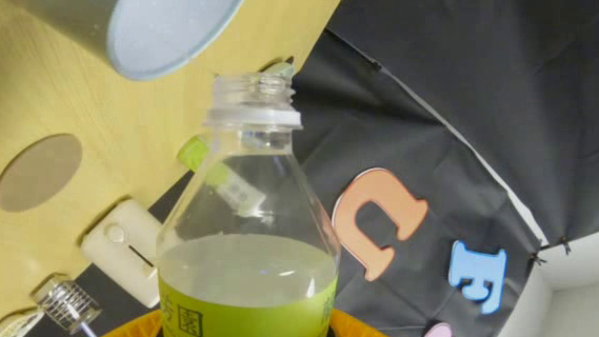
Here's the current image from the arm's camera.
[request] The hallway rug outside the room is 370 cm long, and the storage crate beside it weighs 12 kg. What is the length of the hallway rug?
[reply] The hallway rug is 370 cm long.
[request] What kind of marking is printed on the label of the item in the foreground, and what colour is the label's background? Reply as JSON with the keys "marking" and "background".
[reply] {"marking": "dark East Asian characters", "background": "green"}
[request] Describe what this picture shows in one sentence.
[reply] An uncapped clear bottle of pale liquid stands in the foreground, with a light wooden surface holding various objects on the left and black material with colourful letter shapes on the right.
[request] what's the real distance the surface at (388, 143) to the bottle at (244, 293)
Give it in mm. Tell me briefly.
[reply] Roughly 966 mm in a straight line.
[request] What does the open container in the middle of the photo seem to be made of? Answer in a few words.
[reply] Clear plastic
